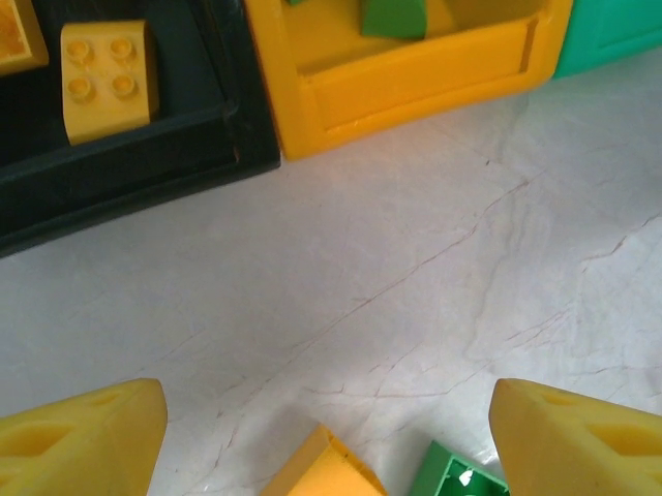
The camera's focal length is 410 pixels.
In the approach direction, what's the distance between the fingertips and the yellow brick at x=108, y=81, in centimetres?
10.4 cm more.

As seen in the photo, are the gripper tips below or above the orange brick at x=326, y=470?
The gripper tips appear above the orange brick at x=326, y=470 in the photo.

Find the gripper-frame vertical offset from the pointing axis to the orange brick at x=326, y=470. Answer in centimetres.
The up/down move of the end effector in its own frame that lines it up with the orange brick at x=326, y=470 is 5.1 cm down.

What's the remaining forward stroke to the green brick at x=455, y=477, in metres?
Close to 0.029 m.

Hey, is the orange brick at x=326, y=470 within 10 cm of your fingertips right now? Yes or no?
Yes.

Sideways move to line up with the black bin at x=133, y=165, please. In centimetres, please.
My estimate is 6.5 cm to the left.

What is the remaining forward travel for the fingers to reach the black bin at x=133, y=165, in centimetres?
6.7 cm from the fingertips.

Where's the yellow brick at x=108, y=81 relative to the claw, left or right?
Going by the photo, left.

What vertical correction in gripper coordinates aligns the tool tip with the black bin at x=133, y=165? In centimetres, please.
The gripper's vertical error to the black bin at x=133, y=165, expressed in its own frame, is 3.8 cm up.

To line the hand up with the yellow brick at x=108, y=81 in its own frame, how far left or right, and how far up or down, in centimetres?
You'd move 8.6 cm to the left and 6.2 cm up.

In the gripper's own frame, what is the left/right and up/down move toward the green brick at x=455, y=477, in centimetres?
The alignment correction needed for the green brick at x=455, y=477 in the gripper's own frame is 4.8 cm to the right and 7.0 cm down.

